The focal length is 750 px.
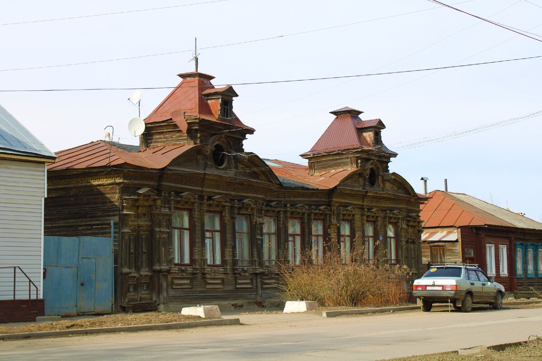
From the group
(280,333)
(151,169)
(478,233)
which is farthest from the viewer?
(478,233)

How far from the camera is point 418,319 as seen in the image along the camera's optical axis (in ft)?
68.9

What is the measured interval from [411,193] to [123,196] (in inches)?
724

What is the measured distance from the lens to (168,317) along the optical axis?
1927 cm

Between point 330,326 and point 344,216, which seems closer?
point 330,326

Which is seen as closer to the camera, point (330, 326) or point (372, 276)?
point (330, 326)

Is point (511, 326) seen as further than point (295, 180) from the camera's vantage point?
No

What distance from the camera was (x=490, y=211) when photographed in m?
48.5

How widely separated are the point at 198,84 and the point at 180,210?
573 cm

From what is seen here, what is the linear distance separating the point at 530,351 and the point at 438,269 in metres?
13.2

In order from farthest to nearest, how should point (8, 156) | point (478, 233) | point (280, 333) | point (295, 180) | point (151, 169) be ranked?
point (478, 233) → point (295, 180) → point (151, 169) → point (8, 156) → point (280, 333)

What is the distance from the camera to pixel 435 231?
44188 millimetres

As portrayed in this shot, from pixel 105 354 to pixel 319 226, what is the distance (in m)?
22.2

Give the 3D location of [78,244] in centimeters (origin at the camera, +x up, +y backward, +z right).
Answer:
(-200, -2334, -600)

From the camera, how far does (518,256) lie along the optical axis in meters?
47.9

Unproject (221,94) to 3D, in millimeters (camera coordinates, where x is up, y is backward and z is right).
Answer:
(3381, -29297, -1951)

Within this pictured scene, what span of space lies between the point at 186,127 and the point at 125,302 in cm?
709

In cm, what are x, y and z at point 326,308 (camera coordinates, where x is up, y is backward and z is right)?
(-422, -2464, 182)

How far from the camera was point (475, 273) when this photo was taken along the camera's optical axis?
26297mm

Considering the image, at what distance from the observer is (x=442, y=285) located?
970 inches

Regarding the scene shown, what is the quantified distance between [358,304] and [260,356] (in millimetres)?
14369

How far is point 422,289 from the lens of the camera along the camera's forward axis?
24953mm

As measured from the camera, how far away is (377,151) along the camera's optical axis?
36312 mm
